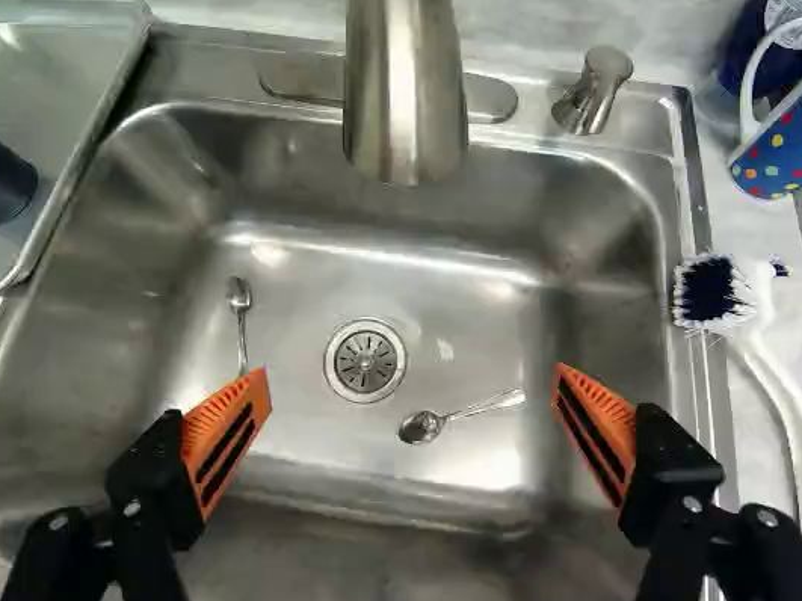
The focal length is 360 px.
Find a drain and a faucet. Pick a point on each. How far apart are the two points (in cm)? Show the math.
Drain: pixel (364, 363), depth: about 50.9 cm
Faucet: pixel (404, 83), depth: about 12.8 cm
Gap across the image: about 18.2 cm
Depth gap = 50.9 - 12.8 = 38.1 cm
Straight-line distance = sqrt(gap across the image^2 + depth gap^2) = sqrt(18.2^2 + 38.1^2) = 42.2 cm
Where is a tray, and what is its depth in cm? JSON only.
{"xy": [70, 83], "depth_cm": 36.5}
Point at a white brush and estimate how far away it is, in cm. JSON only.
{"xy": [798, 414], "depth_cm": 25.6}
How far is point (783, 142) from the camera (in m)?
0.287
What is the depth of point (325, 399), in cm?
49.2
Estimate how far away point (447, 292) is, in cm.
52.4
